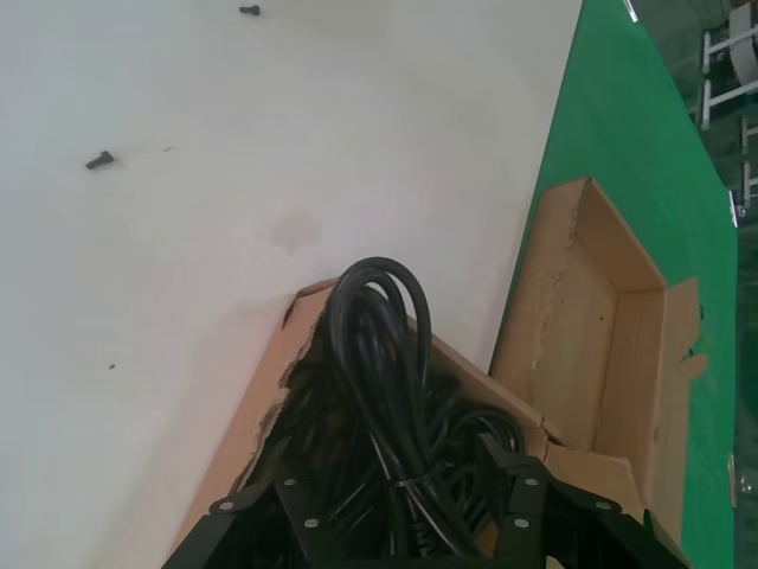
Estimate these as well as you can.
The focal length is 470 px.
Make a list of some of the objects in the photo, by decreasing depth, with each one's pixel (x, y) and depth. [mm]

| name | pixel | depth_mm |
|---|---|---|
| brown cardboard box | [595, 337] | 488 |
| brown cardboard box | [237, 453] | 194 |

